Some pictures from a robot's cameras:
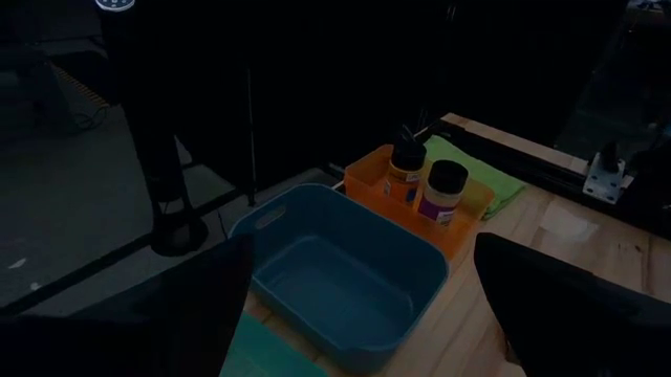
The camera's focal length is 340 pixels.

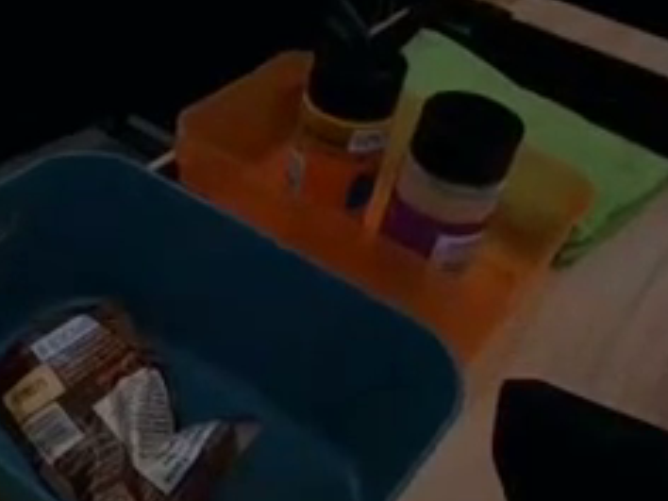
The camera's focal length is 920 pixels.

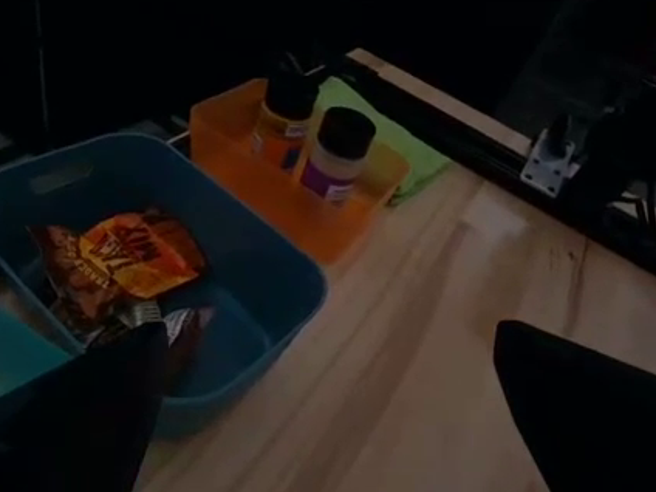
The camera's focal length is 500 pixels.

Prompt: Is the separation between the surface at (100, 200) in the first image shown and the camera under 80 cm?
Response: no

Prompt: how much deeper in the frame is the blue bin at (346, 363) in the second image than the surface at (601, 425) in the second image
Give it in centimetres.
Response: 28.7

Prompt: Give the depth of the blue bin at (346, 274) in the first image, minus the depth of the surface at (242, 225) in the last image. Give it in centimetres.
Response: 6.0

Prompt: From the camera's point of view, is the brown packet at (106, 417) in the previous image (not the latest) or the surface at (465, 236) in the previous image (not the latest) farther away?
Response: surface at (465, 236) in the previous image (not the latest)

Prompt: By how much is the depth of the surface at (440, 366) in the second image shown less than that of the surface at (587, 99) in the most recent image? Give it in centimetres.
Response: 256.9

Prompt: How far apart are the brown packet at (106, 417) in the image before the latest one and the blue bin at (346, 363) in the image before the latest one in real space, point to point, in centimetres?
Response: 10.1

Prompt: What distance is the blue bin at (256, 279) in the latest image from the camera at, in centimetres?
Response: 36.7

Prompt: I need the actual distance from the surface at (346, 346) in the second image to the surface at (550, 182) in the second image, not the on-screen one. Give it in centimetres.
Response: 19.3

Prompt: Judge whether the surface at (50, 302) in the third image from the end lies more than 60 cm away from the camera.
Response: yes

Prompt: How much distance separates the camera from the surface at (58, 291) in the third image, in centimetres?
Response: 29.5

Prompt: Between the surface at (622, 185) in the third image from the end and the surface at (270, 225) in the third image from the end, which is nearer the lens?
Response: surface at (270, 225) in the third image from the end

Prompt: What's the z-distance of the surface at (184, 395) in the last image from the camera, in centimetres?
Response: 32.2

